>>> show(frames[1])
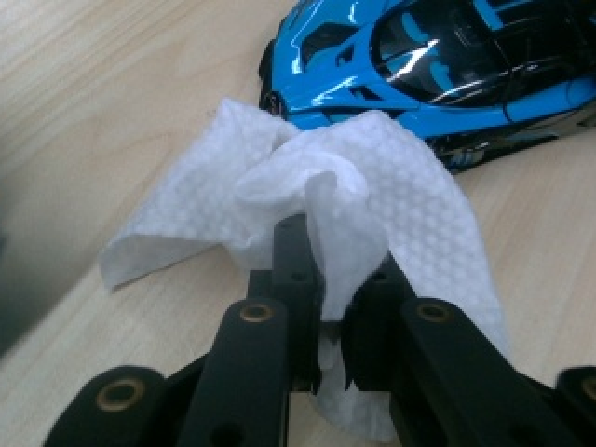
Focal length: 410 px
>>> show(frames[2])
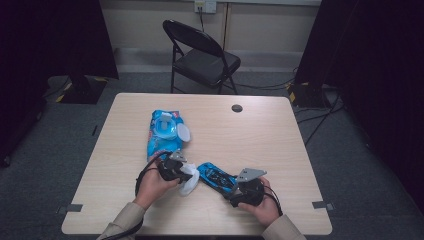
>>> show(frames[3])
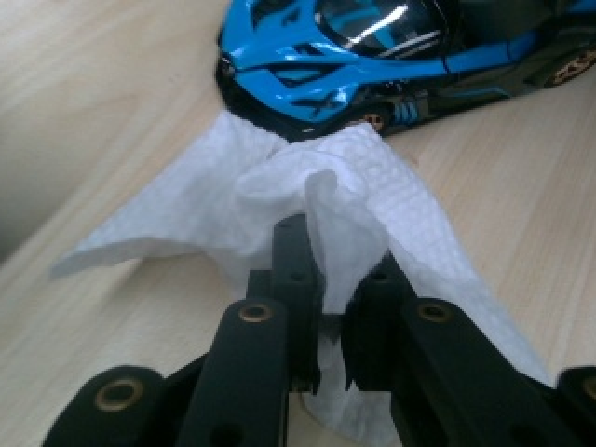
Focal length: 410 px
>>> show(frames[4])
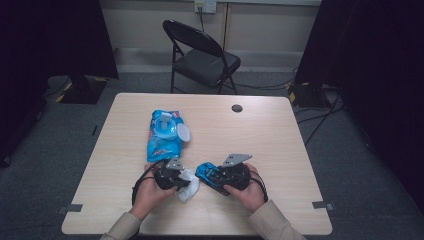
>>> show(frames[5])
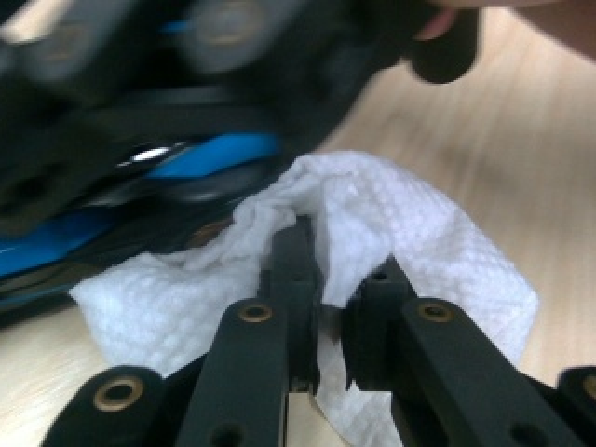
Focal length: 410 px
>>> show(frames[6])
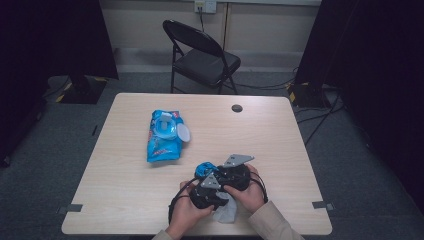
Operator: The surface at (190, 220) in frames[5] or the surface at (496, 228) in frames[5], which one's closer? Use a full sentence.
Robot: Of the surface at (190, 220) in frames[5] and the surface at (496, 228) in frames[5], the one nearer the lens is the surface at (190, 220) in frames[5].
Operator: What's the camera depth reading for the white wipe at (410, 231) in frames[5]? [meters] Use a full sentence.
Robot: Relative to the camera, the white wipe at (410, 231) in frames[5] sits at a depth of 0.096 m.
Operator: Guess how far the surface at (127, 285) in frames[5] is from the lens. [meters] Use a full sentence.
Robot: The surface at (127, 285) in frames[5] sits 0.076 m from the camera.
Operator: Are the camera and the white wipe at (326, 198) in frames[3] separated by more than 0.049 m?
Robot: Yes
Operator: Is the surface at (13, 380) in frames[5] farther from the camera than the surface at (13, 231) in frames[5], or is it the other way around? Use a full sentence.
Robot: Of the surface at (13, 380) in frames[5] and the surface at (13, 231) in frames[5], the camera is farther from the surface at (13, 380) in frames[5].
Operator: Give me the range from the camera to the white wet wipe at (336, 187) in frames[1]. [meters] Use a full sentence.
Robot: Relative to the camera, the white wet wipe at (336, 187) in frames[1] sits at a depth of 0.083 m.
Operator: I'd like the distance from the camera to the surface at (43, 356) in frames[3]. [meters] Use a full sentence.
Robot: The camera is separated from the surface at (43, 356) in frames[3] by 0.100 m.
